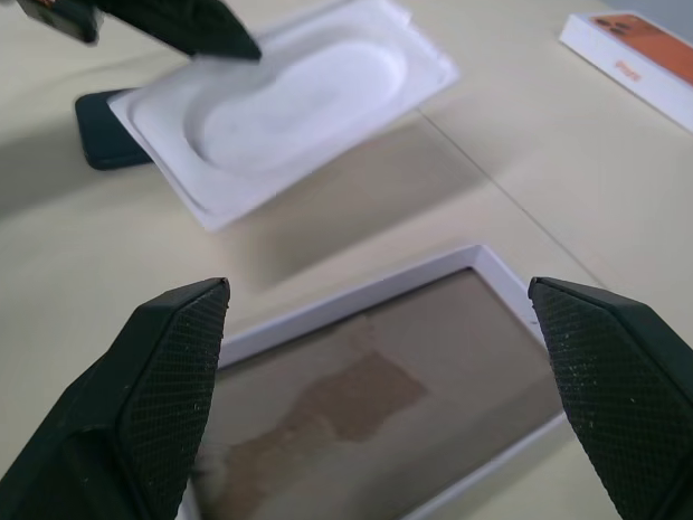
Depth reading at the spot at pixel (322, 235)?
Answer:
~26.1 centimeters
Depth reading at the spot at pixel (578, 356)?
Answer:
~8.3 centimeters
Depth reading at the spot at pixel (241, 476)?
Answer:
~17.1 centimeters
